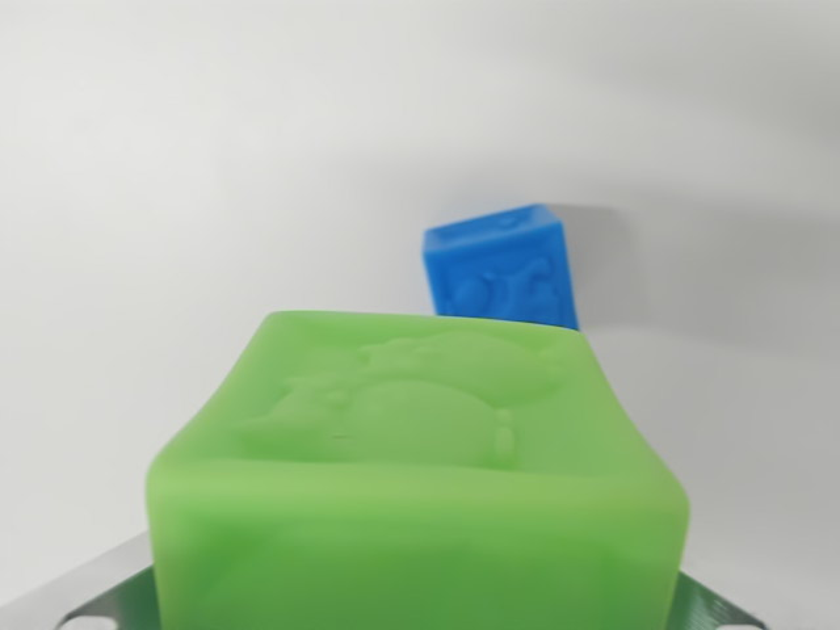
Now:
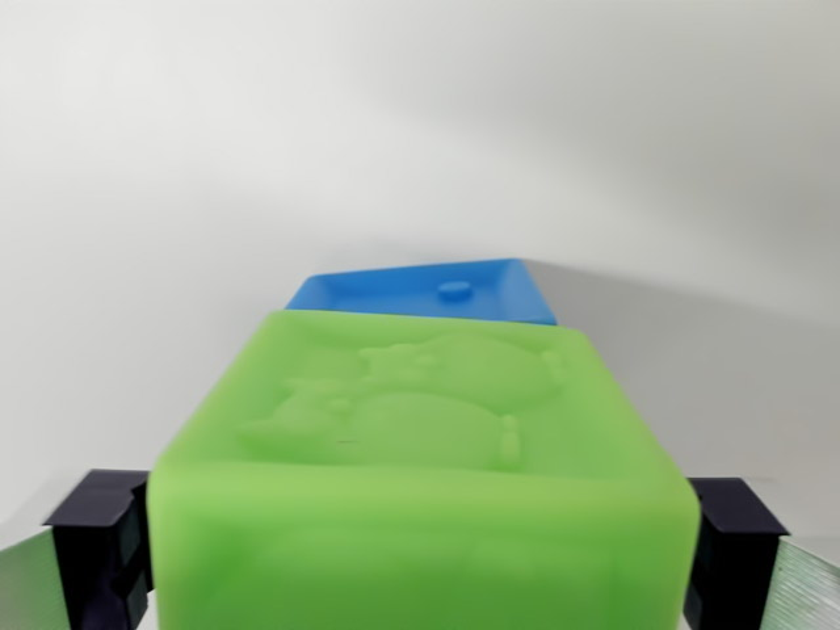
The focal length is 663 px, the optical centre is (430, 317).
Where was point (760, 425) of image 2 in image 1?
[692, 281]
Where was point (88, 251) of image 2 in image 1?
[304, 233]
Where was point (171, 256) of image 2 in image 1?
[349, 230]
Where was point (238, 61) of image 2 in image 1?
[376, 119]
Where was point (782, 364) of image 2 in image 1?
[699, 243]
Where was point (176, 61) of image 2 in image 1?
[344, 124]
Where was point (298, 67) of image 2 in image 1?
[408, 118]
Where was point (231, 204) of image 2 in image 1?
[379, 196]
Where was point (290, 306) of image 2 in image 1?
[424, 242]
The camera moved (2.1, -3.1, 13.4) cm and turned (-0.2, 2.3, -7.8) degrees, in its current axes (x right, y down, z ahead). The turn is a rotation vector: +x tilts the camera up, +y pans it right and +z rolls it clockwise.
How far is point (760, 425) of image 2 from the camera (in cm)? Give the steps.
Match in image 1: (692, 281)
Lens distortion: small
Without the rotation = (692, 281) rotated by (0.2, -2.3, 7.8) degrees = (664, 313)
Shift in y = 313 - 425 = -112 px
Pixels from centre = 313 - 317 = -4 px
Depth = (focal length * move down - pixels from centre * move ahead) / shift = (663 * (-3.1) - (-4) * 13.4) / (-112) = (-2055.3 - (-53.6)) / (-112) = -2001.7 / (-112) = 17.9 cm
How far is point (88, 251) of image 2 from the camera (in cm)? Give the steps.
Match in image 1: (304, 233)
Lens distortion: small
Without the rotation = (304, 233) rotated by (0.2, -2.3, 7.8) degrees = (289, 212)
Shift in x = 289 - 88 = 201 px
Pixels from centre = 289 - 430 = -141 px
Depth = (focal length * move right - pixels from centre * move ahead) / shift = (663 * 2.1 - (-141) * 13.4) / 201 = (1392.3 - (-1889.4)) / 201 = 3281.7 / 201 = 16.3 cm
